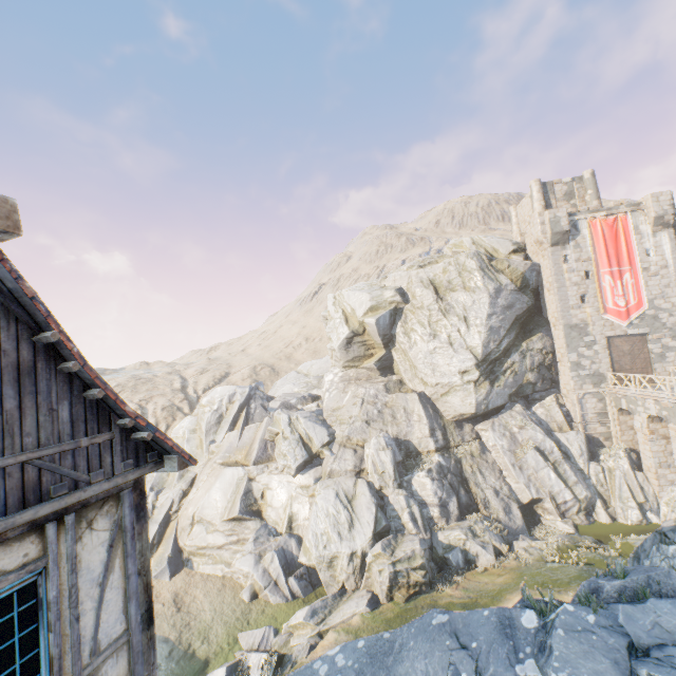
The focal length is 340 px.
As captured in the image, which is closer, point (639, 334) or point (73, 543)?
point (73, 543)

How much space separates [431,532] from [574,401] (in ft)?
51.1

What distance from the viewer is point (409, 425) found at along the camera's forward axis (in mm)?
27797

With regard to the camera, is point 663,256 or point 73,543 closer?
point 73,543

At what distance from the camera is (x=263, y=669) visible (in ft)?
50.8

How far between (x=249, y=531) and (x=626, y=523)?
2522 cm

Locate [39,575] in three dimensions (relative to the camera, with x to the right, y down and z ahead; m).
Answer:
(-3.24, 2.57, 3.67)

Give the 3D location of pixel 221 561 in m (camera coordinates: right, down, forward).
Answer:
(-7.73, 14.79, 22.38)

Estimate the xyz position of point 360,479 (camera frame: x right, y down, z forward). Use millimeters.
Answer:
(1663, 10325, 24750)

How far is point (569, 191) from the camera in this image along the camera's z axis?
32.8m

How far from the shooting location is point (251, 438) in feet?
97.3

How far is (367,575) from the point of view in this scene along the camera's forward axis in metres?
19.4

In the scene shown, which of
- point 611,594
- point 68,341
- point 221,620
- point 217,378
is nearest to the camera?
point 68,341

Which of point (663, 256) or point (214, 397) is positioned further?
point (214, 397)

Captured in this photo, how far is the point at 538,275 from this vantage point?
29500mm

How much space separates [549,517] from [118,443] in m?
28.1

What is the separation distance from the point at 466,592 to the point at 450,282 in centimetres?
2267

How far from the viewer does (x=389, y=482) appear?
78.9 ft

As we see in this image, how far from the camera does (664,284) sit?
2636 cm

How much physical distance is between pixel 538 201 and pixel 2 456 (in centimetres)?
3971

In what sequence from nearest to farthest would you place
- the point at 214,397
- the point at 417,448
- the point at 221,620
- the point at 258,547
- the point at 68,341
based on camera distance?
1. the point at 68,341
2. the point at 221,620
3. the point at 258,547
4. the point at 417,448
5. the point at 214,397

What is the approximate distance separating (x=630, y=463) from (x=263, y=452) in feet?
89.7

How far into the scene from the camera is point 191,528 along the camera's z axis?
24.1m
